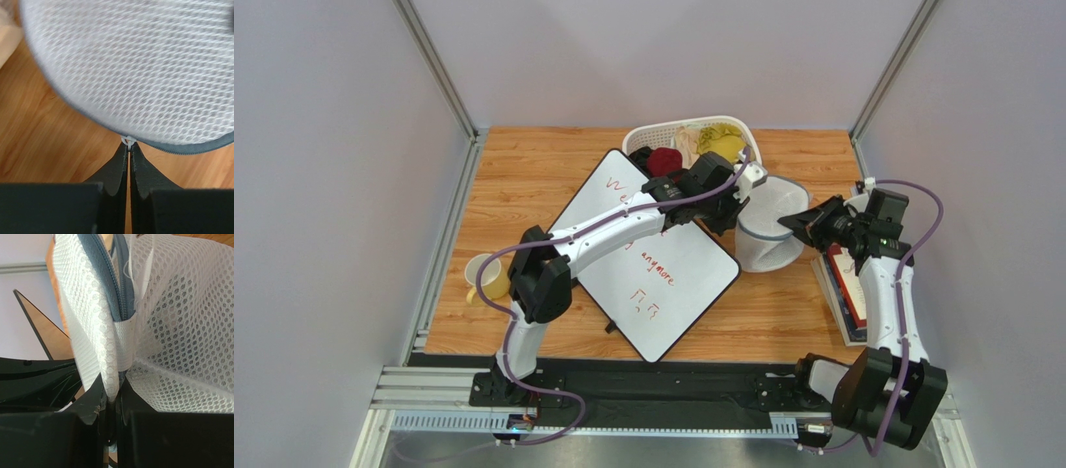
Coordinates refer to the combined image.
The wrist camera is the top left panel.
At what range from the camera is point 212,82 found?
0.12m

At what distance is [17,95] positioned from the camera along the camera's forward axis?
30.8 centimetres

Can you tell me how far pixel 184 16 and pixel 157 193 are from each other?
0.12m

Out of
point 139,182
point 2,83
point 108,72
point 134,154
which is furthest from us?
point 2,83

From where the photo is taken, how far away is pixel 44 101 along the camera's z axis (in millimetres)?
309

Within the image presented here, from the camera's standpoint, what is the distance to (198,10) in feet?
0.39

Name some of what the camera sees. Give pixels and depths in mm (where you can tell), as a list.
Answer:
- grey zipper band (232, 136)
- bag (173, 73): 127 mm

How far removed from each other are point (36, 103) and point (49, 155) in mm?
76

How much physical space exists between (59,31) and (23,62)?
193mm

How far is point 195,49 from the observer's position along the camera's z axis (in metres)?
0.12

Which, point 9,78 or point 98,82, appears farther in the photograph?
point 9,78

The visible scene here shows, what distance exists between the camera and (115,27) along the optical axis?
0.438ft

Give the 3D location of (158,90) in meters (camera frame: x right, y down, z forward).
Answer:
(0.026, -0.016, 0.130)

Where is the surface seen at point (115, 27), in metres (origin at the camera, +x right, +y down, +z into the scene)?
(-0.001, -0.056, 0.133)

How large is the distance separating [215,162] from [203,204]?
12.78 inches

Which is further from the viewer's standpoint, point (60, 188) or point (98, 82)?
point (98, 82)

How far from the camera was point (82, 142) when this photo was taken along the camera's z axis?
0.31 m

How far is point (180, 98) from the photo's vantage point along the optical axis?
0.13 metres
